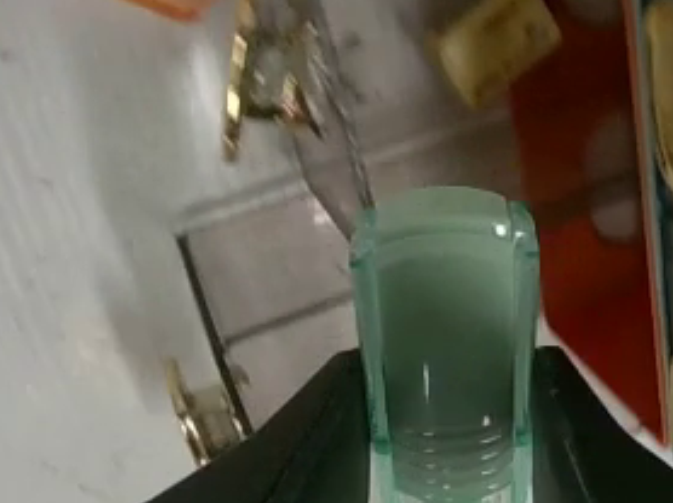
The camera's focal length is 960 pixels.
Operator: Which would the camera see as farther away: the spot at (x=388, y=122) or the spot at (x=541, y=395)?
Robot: The spot at (x=388, y=122).
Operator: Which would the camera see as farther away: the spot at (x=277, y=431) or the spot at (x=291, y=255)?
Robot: The spot at (x=291, y=255).
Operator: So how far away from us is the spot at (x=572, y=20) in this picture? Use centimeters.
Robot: 26.5 cm.
